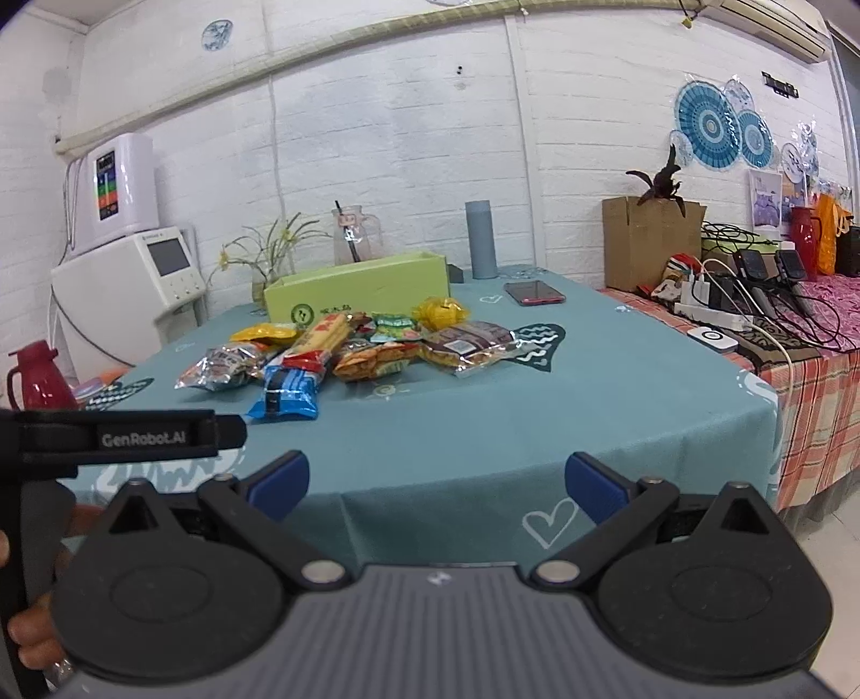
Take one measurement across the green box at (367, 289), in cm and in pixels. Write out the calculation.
Real size ≈ 27.9 cm
Edges: (266, 306), (447, 277)
Size in the image = √((447 - 266)² + (306 - 277)²) = 183 px
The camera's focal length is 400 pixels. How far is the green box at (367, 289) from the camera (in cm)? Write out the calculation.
Distance from the camera = focal length · real size / size in the image = 400 · 27.9 / 183 = 61.0 cm
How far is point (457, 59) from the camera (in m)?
0.865
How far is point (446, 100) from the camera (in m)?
0.907
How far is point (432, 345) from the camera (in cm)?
42.0
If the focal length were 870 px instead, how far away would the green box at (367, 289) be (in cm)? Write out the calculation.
Distance from the camera = focal length · real size / size in the image = 870 · 27.9 / 183 = 132.6 cm
